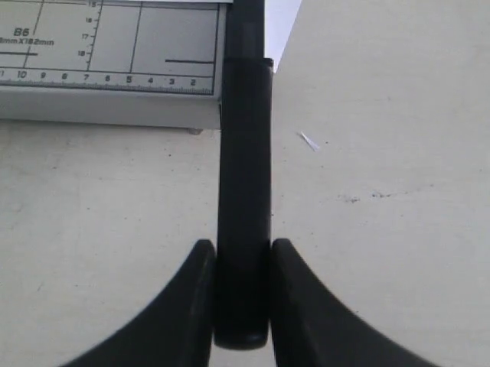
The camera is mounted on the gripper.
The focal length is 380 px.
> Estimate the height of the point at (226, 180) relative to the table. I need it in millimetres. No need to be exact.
It's 90mm up.
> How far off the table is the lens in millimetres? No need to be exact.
It's 196mm up.
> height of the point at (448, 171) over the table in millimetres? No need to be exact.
It's 0mm up.
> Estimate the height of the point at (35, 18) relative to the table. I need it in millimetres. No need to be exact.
It's 37mm up.
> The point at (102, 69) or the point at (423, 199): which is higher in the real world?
The point at (102, 69) is higher.
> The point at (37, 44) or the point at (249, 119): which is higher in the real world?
The point at (249, 119) is higher.
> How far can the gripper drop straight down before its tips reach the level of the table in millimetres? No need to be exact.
The drop is 72mm.
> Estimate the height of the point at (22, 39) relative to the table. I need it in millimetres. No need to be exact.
It's 37mm up.
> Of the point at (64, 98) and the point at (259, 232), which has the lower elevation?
It's the point at (64, 98).
